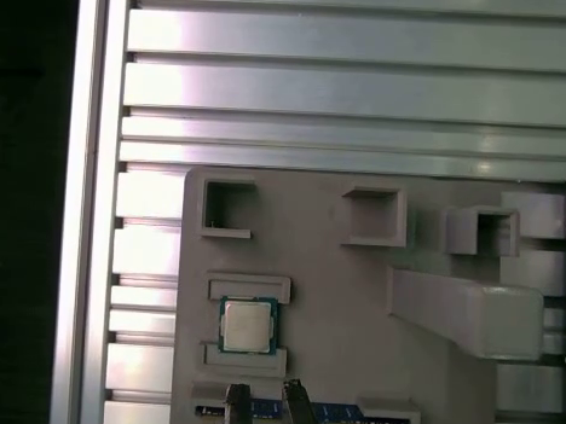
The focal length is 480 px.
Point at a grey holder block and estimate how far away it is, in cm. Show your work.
Location: (494, 321)
Edges: (460, 348), (470, 280)
Size in the image = √((470 - 460)² + (348 - 280)²) = 69 px
Actual size ≈ 2.8 cm
Depth = focal length × actual size / size in the image = 480 × 2.8 / 69 = 19.5 cm
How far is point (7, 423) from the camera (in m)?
1.19
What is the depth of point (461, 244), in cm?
30.0
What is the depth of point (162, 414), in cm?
33.0
